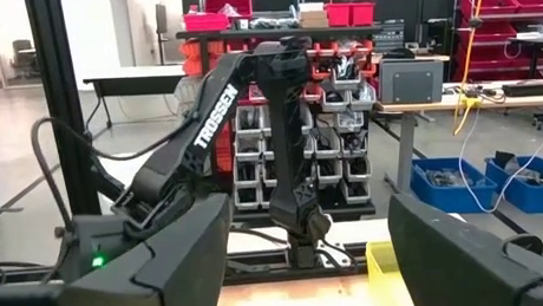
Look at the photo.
Find the depth of the spot at (380, 196). Measure in feet. Answer: I'd estimate 9.2 ft.
Camera-to-spot at (301, 136) range, in feet? Answer: Looks like 2.0 ft.
Which object lies further away from the lens, the spot at (118, 47) or the spot at (11, 247)? Answer: The spot at (118, 47), it's more distant.
Quick one: the spot at (165, 17) or the spot at (261, 256), which is farther out from the camera? Answer: The more distant is the spot at (165, 17).
